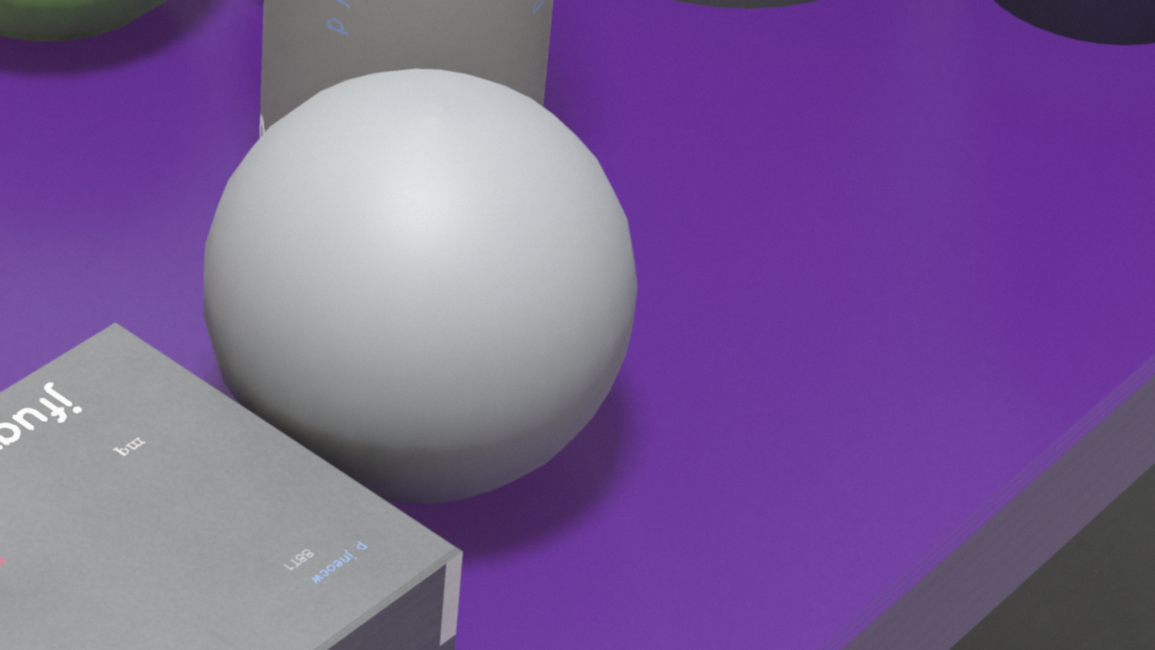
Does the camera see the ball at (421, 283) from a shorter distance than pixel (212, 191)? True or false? true
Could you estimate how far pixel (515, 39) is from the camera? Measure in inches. 22.2 inches
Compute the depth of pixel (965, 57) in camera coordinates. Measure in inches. 26.0 inches
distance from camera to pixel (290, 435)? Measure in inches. 20.7 inches
